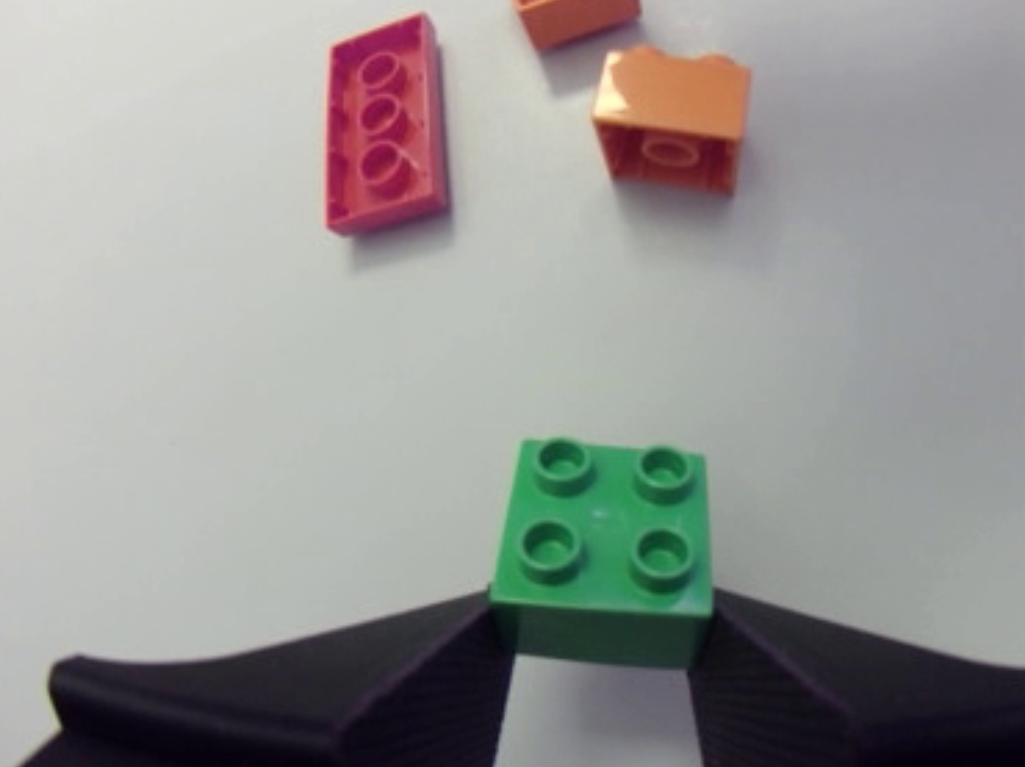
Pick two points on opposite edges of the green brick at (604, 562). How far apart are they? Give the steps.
Physical size ~ 3.6 cm
Edges: (596, 659), (614, 450)
Size in pixels = sqrt((614 - 596)**2 + (659 - 450)**2) = 210 px
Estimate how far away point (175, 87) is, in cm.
17.6
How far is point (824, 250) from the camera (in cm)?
14.0
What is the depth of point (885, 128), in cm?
13.8
